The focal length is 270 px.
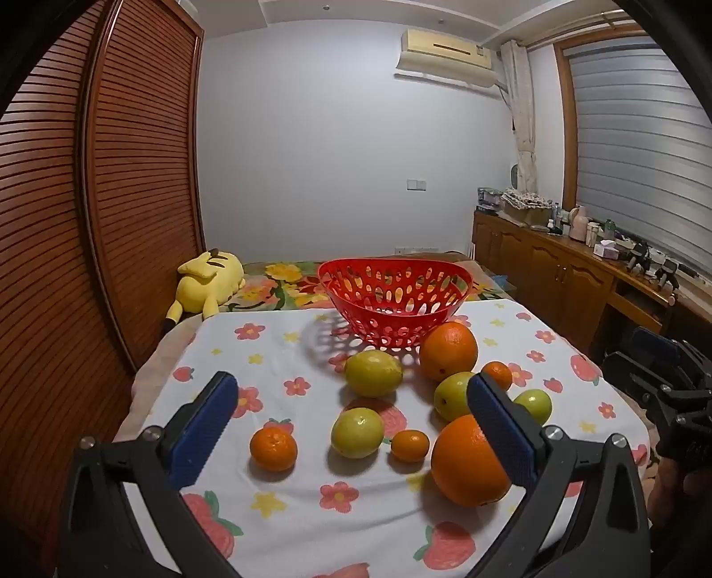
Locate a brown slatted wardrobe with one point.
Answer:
[89, 222]

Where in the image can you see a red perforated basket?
(393, 307)

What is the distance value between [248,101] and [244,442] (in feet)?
7.743

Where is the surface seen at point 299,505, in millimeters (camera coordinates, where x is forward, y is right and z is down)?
(189, -48, 189)

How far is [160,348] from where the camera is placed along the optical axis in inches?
28.03

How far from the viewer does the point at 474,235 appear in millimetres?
2344

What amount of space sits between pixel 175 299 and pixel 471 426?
111.7cm

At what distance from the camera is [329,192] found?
6.946 feet

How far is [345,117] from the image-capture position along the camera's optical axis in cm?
185.7

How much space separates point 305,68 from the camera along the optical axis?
161.8 centimetres

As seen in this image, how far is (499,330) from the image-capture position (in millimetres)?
455

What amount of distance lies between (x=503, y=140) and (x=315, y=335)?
2.663 m

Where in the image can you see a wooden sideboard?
(579, 271)

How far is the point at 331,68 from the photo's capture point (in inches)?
64.82

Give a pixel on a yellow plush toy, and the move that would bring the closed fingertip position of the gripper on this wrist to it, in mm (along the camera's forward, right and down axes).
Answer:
[209, 277], offset (820, -554, -102)

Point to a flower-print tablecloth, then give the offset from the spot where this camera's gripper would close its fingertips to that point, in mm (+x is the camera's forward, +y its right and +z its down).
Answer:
(275, 355), offset (268, -118, 57)

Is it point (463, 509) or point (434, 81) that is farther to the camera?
point (434, 81)

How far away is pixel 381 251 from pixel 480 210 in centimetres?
100.4

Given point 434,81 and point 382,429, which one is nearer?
point 382,429

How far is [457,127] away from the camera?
1.958 metres

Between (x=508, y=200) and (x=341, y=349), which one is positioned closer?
(x=341, y=349)

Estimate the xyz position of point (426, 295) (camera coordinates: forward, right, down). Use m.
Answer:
(0.506, 0.138, 0.002)
